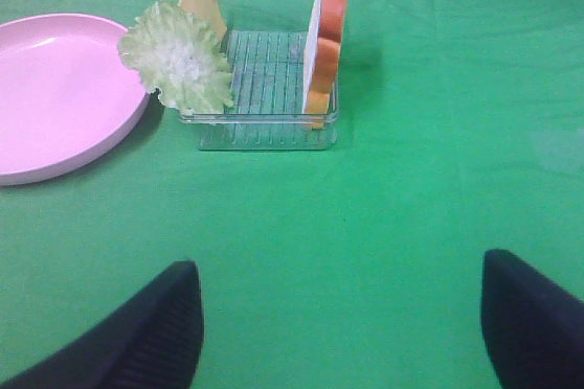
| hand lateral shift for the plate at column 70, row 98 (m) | left by 0.234 |
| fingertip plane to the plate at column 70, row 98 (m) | 0.373 |
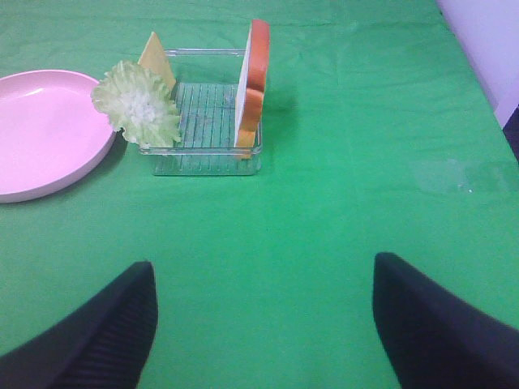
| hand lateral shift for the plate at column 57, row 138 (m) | left by 0.230 |
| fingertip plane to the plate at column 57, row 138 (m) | 0.369 |
